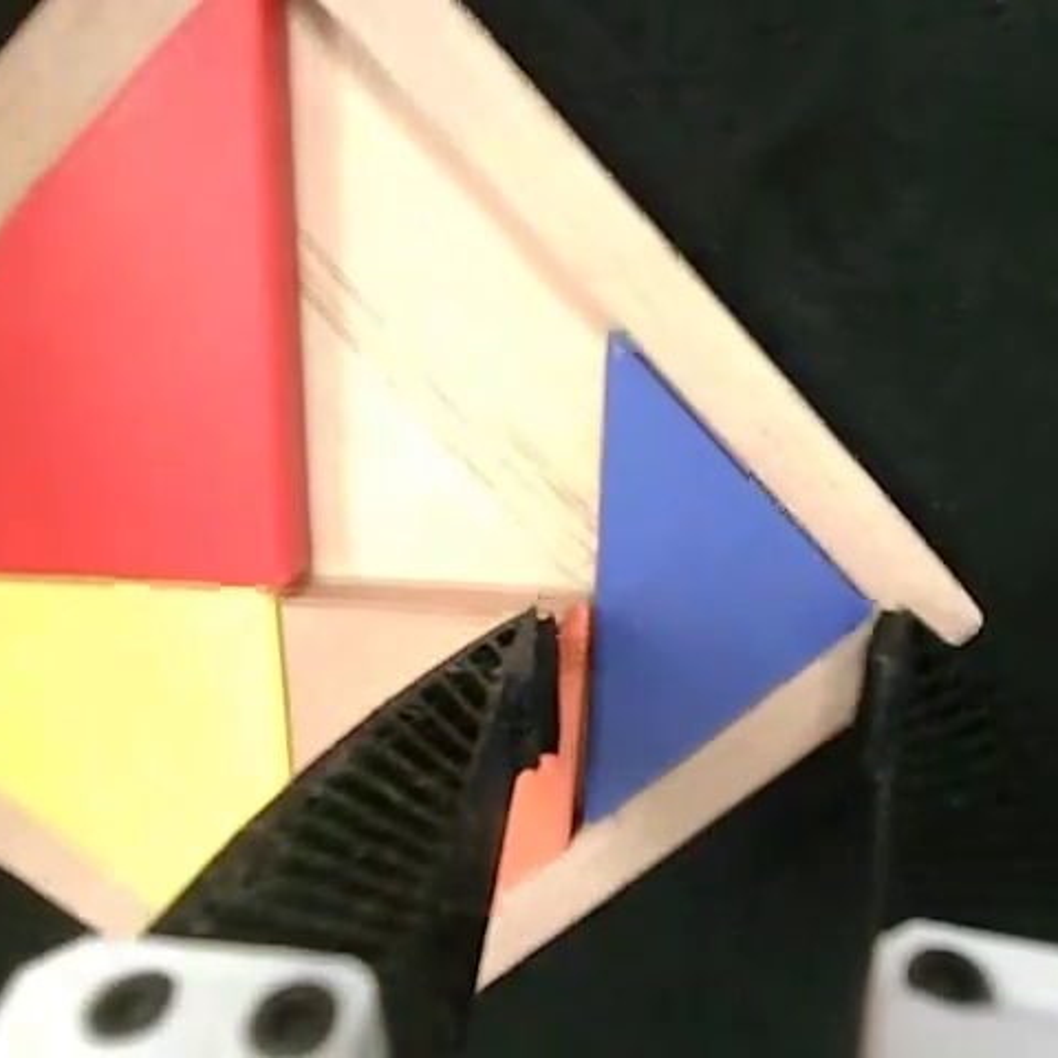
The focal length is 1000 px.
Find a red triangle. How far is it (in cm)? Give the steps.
Position in the image: (139, 375)
Opposite edges: (123, 84), (123, 576)
Apparent size = 576 − 84 = 492 px
True size ≈ 5.6 cm
Distance = focal length × true size ÷ apparent size = 1000 × 5.6 ÷ 492 = 11.4 cm
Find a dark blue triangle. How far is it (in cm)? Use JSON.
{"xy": [688, 574], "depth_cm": 13.0}
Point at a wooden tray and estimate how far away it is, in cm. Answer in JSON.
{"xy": [688, 331], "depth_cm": 12.1}
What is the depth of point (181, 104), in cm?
10.6
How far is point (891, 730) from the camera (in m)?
0.107
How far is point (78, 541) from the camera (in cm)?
12.0
